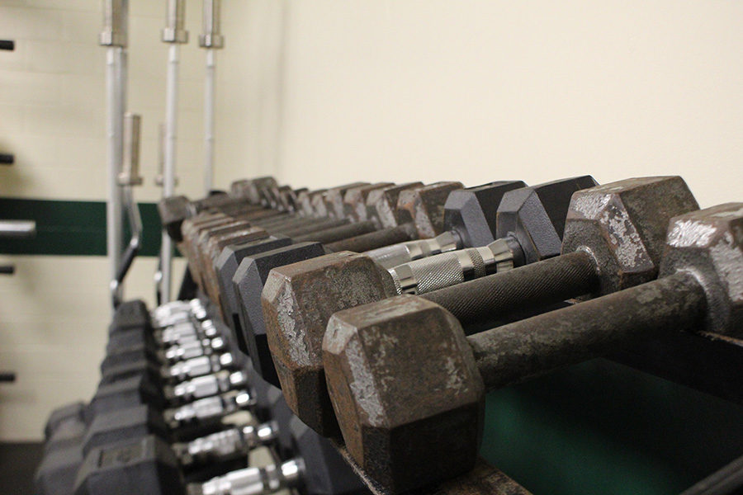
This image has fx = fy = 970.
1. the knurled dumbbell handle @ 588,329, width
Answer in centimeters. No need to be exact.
About 3 centimeters
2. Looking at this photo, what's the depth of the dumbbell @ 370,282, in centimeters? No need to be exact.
About 64 centimeters
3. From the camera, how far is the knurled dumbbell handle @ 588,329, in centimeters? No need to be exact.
About 59 centimeters
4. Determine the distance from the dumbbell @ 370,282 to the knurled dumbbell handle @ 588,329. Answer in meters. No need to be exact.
About 0.14 meters
